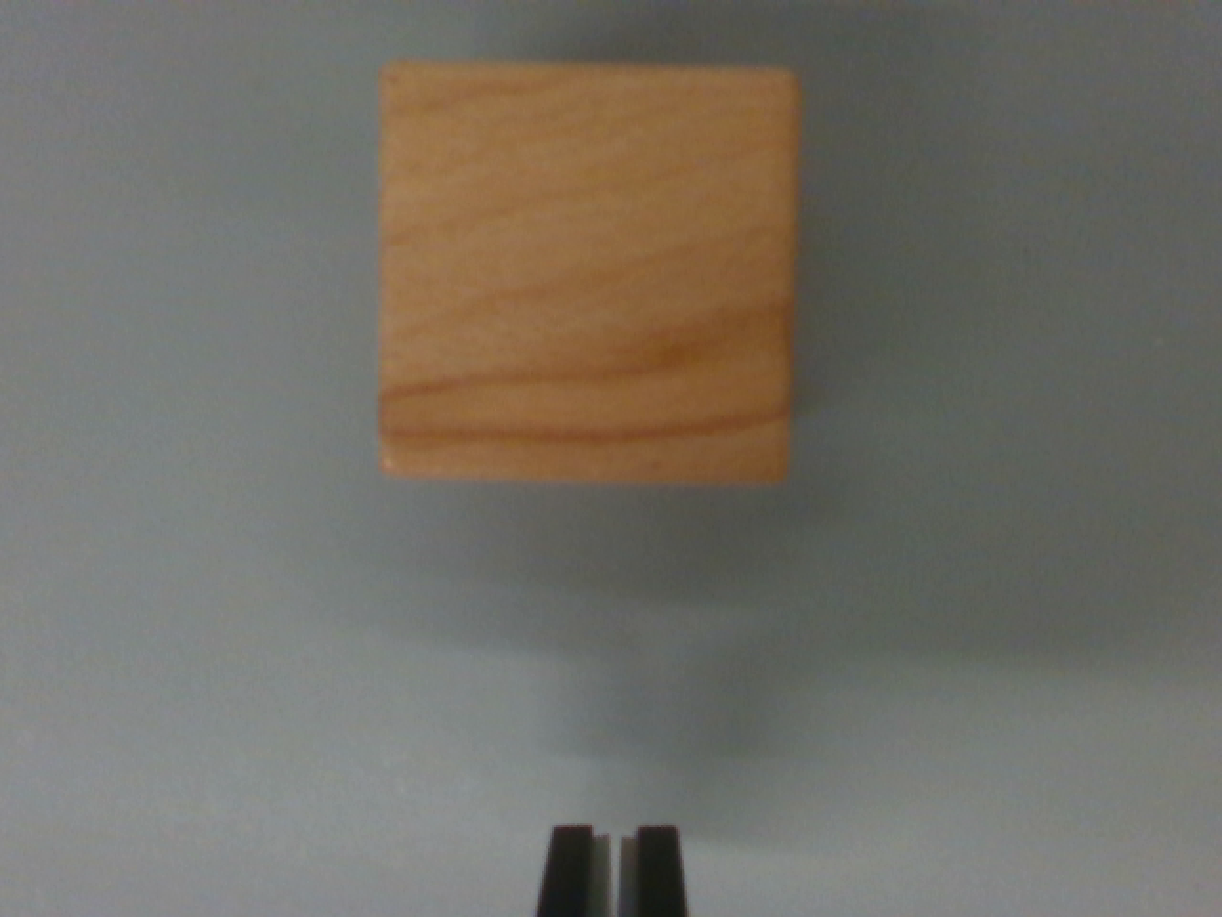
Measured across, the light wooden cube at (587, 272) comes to 4 cm.
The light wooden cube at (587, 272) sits 12 cm from the camera.
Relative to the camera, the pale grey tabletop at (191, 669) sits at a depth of 17 cm.
